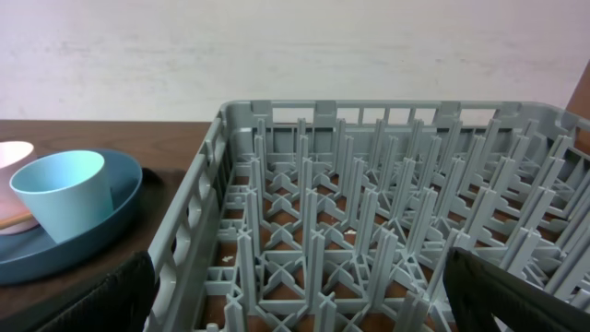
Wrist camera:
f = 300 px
Moving the light blue cup seen at x=78, y=198 away from the photo's centre by pushing: which side is the pusher on, right or left?
Right.
Which of the image's two halves, right or left, should you print if you want the light blue cup seen at x=78, y=198 out of the print?
Right.
